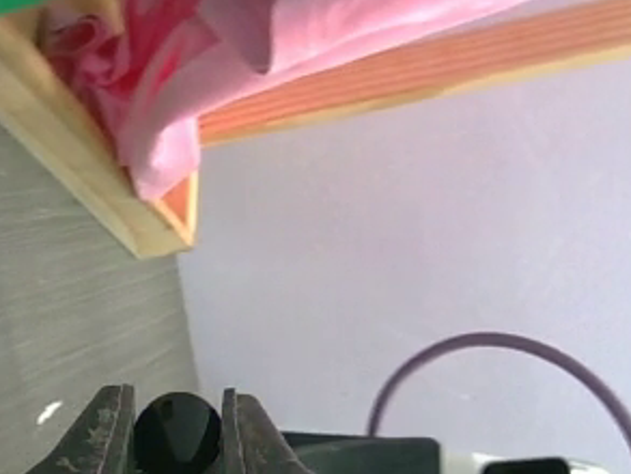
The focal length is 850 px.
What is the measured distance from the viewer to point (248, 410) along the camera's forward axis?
0.418 ft

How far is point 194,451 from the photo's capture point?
0.14 meters

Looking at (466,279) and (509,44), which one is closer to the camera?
(509,44)

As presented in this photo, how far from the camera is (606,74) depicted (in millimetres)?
787

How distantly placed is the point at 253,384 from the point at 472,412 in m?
0.22

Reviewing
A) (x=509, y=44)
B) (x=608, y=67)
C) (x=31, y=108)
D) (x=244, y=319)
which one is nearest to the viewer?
(x=31, y=108)

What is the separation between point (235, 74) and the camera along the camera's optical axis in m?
0.49

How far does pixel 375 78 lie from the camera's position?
0.71 metres

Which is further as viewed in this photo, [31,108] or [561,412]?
[561,412]

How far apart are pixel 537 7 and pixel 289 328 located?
0.36 meters

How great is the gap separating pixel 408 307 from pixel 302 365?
4.74 inches

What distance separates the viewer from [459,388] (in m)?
0.83

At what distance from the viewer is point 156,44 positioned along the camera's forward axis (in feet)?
1.89

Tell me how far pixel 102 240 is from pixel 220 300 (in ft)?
0.69

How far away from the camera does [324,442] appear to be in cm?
29.7

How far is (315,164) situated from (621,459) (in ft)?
1.29

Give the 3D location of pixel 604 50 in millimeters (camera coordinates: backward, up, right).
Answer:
(-671, 135, 208)

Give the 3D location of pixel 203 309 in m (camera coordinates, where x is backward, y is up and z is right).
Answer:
(-0.869, -0.075, -0.117)

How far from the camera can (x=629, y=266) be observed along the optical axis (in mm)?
796

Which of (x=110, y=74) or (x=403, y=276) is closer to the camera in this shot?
(x=110, y=74)

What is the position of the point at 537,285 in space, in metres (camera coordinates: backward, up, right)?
(-0.810, -0.046, 0.199)

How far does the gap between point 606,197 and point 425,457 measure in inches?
21.40

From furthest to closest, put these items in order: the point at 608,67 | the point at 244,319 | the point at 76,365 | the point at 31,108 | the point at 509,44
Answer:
1. the point at 244,319
2. the point at 608,67
3. the point at 509,44
4. the point at 76,365
5. the point at 31,108
